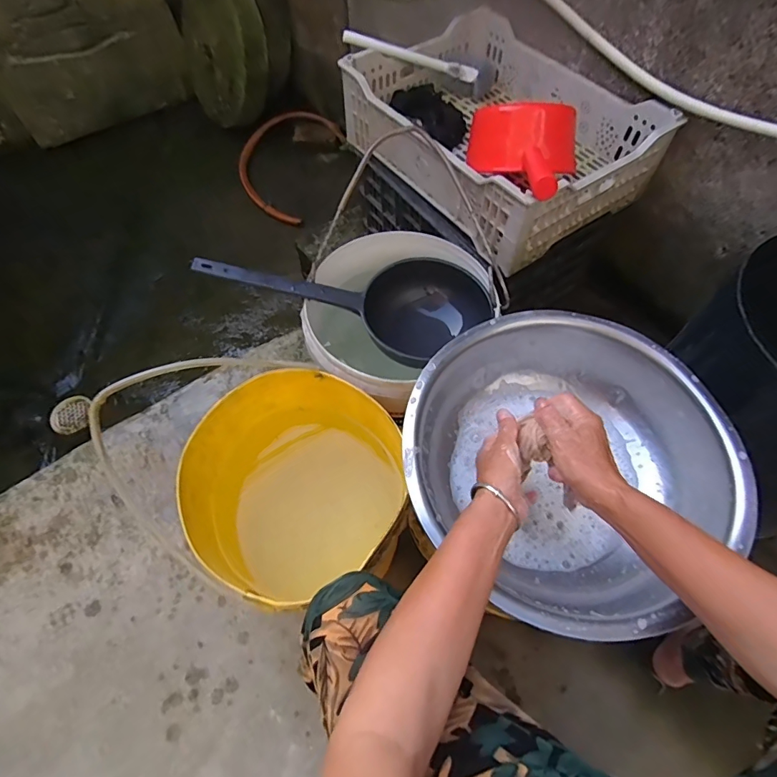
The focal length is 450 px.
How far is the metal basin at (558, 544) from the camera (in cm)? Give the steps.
Endpoints: (405, 475), (755, 477)
Real size ≈ 41.4 cm
Size in pixels = √((755 − 405)² + (477 − 475)²) = 350 px
Depth = focal length × real size ÷ size in pixels = 450 × 41.4 ÷ 350 = 53.2 cm
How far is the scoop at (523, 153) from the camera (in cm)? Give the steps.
Endpoints: (466, 153), (575, 153)
Real size ≈ 17.6 cm
Size in pixels = 575 − 466 = 109 px
Depth = focal length × real size ÷ size in pixels = 450 × 17.6 ÷ 109 = 72.7 cm
